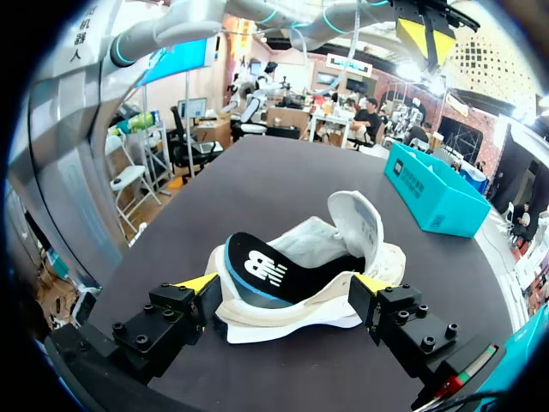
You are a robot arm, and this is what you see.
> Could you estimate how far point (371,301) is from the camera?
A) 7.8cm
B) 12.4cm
A) 7.8cm
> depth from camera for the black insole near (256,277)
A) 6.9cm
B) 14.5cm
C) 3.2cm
B) 14.5cm
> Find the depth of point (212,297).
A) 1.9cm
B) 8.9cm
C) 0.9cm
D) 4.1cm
B) 8.9cm
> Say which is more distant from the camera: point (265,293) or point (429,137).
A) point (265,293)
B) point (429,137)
B) point (429,137)
